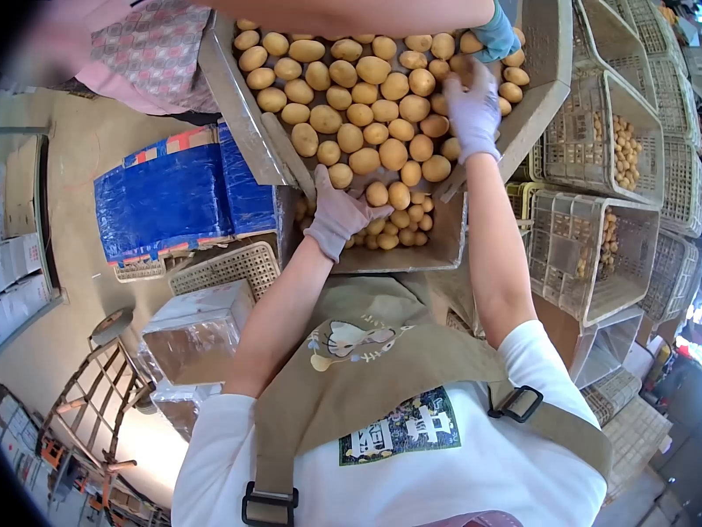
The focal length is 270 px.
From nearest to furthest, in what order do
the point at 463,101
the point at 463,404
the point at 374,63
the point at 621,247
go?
1. the point at 463,404
2. the point at 463,101
3. the point at 374,63
4. the point at 621,247

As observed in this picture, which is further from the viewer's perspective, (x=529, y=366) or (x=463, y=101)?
(x=463, y=101)

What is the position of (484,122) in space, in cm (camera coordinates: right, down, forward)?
(16.5, -17.9, 27.9)

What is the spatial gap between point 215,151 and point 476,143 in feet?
2.729

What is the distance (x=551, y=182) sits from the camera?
0.713m

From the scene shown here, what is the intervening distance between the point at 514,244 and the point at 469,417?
0.211 metres

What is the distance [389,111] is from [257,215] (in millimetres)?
565

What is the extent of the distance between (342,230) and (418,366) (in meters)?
0.238

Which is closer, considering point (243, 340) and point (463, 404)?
point (463, 404)

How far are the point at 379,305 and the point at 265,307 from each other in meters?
0.164

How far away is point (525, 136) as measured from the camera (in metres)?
0.328

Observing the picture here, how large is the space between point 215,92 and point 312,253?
27.2 centimetres

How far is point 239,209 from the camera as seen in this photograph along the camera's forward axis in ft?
2.700

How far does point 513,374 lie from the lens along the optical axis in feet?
0.713

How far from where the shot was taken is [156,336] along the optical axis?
0.815 meters

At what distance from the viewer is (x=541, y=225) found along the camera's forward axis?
0.704 m

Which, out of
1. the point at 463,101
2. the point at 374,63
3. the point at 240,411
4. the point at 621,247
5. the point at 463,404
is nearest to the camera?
the point at 463,404

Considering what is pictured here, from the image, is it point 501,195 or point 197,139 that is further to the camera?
point 197,139

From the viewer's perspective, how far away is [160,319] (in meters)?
0.751

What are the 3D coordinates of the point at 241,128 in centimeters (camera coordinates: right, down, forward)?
(-14.9, -17.8, 31.0)

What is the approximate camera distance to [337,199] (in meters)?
0.405

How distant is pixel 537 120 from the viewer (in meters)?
0.313

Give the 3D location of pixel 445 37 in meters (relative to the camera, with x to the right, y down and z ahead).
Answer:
(0.141, -0.368, 0.305)
